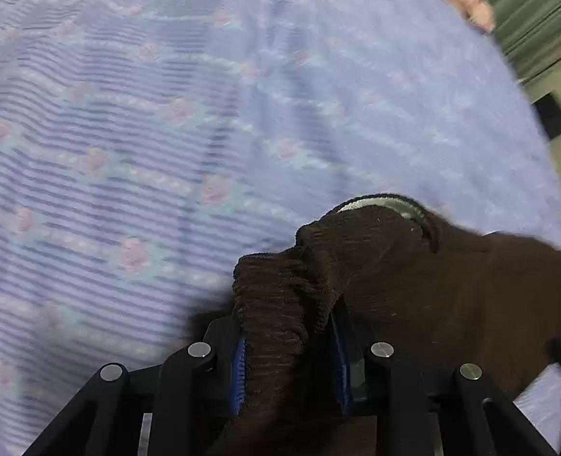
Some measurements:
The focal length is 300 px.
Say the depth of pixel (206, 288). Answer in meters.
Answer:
0.17 meters
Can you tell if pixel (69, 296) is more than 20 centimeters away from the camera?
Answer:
No
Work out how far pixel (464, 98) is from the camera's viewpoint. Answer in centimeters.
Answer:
36 centimeters
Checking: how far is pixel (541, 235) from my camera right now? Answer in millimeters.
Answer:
388 millimeters
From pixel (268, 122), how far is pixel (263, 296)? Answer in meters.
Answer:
0.15 meters
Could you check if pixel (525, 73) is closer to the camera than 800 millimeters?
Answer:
No
